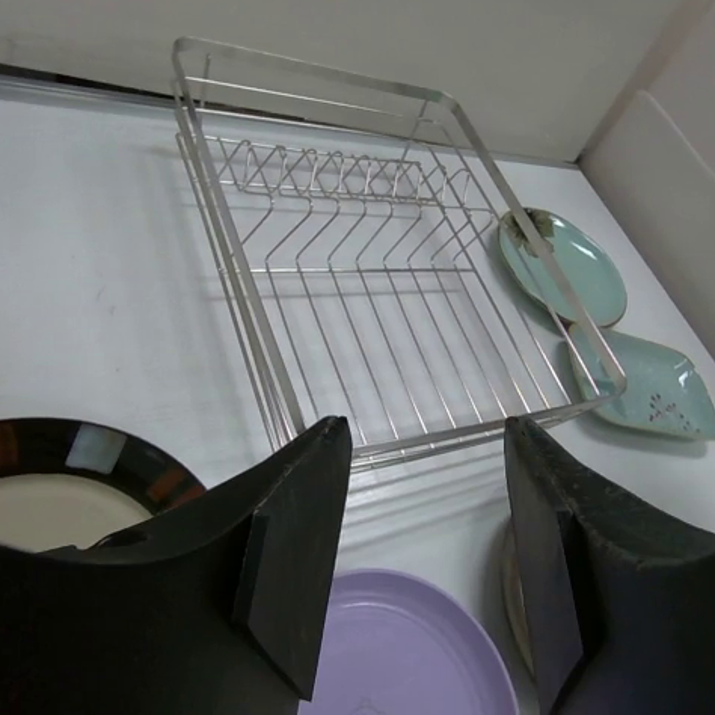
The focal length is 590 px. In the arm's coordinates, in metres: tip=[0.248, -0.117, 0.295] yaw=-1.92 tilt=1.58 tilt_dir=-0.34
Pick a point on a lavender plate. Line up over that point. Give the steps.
Lavender plate: at (405, 650)
Going straight down, the gripper lands at: (215, 663)
Gap right in the picture ~ 0.120 m
Gap up in the picture ~ 0.020 m
Picture right, in the arm's axes = (cos(yaw), sin(yaw)) = (cos(-1.92), sin(-1.92)) = (-0.342, -0.940)
Picture up, in the arm's axes = (-sin(yaw), cos(yaw)) = (0.940, -0.342)
Move = gap right * picture right + gap up * picture up = 0.120 * (-0.342, -0.940) + 0.020 * (0.940, -0.342) = (-0.022, -0.120) m
New position = tip + move = (0.248, -0.117) + (-0.022, -0.120) = (0.226, -0.237) m
Distance to move = sqrt((-0.022)**2 + (-0.120)**2) = 0.122 m
Lined up already (within 0.02 m)? 0.122 >= 0.02, so no
